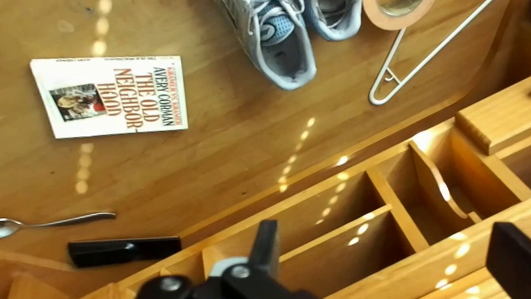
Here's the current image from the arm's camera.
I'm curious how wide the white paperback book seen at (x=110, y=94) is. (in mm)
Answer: ~109 millimetres
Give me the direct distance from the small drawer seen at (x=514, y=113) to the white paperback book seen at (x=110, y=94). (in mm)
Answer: ~551 millimetres
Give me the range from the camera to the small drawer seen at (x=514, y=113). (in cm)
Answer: ~53 centimetres
